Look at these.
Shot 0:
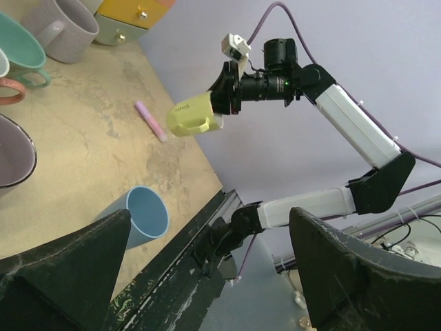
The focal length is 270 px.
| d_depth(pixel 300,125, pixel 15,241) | 20.0 inches |
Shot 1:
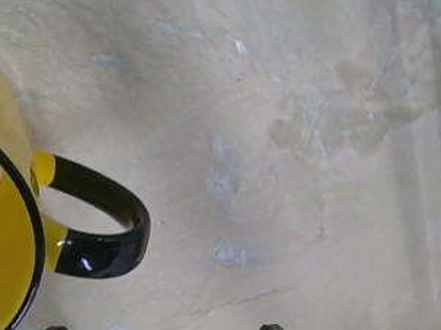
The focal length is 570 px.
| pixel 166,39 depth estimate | 8.8 inches |
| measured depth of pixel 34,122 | 8.6 inches |
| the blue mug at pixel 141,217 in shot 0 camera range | 16.3 inches |
